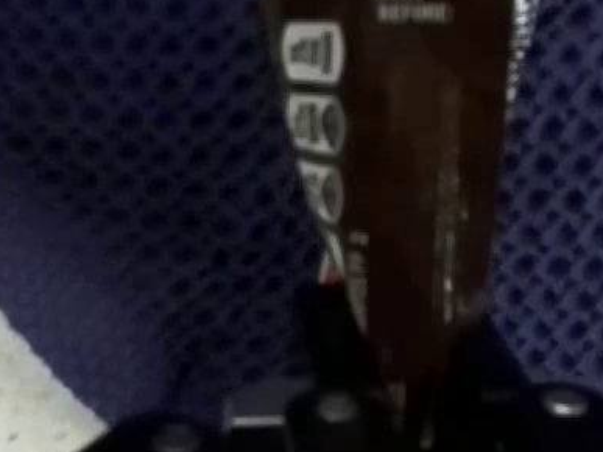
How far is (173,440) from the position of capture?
121mm

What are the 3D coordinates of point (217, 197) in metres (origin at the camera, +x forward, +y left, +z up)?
(0.182, 0.014, 0.005)

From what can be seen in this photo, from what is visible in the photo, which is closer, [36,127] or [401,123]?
[401,123]

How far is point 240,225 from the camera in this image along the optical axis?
0.184 metres

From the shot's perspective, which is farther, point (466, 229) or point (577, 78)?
point (577, 78)

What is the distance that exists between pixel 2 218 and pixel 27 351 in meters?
0.028

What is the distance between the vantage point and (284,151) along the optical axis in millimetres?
177

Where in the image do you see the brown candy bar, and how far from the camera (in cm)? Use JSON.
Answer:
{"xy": [419, 64], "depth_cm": 13.0}

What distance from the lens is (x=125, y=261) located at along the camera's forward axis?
0.612 feet

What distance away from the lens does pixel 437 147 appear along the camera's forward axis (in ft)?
0.442

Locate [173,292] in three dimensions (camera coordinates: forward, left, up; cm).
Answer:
(18.9, 2.2, -1.1)

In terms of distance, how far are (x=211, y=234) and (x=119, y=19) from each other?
0.123ft

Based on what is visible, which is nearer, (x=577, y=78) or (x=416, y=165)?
(x=416, y=165)

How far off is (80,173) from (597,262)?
0.275ft

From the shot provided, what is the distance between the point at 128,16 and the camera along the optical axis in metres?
0.171

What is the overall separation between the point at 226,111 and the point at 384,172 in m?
0.046

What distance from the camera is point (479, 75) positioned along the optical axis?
13.1 centimetres

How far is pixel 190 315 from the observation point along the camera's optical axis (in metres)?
0.191
